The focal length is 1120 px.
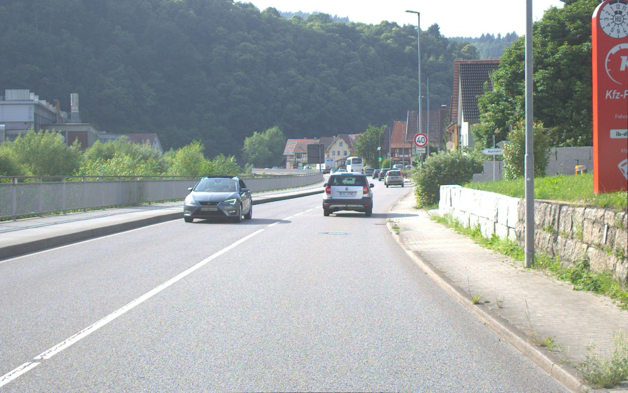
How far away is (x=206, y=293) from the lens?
14396 millimetres

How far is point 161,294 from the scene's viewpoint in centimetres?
1428

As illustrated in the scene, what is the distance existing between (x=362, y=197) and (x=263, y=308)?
27261 mm

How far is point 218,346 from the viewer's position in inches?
397

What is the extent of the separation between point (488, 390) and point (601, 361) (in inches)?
33.2

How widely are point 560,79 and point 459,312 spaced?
35052 millimetres

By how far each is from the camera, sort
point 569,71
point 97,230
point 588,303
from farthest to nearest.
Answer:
point 569,71 > point 97,230 > point 588,303

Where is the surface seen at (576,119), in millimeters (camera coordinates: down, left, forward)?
(-2979, -10871, 45976)

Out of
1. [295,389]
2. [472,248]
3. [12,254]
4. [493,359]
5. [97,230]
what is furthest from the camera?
[97,230]

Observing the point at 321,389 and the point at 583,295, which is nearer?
the point at 321,389

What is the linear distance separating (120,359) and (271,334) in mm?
2034

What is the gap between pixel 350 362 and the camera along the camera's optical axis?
30.6ft

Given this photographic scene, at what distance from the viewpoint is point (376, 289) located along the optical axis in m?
15.4

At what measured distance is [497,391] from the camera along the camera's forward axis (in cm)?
807

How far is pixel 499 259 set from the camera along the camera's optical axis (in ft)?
61.6

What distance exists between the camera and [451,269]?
56.4ft

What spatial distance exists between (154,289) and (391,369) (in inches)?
248

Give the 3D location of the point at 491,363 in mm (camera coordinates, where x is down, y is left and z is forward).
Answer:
(1410, -1495, 9306)

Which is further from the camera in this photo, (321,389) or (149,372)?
(149,372)

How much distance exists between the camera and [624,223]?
1268 cm

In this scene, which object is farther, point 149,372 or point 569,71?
point 569,71

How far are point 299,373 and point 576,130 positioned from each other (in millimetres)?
38664

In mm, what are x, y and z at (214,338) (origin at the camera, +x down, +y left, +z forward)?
(1368, 926, 10610)
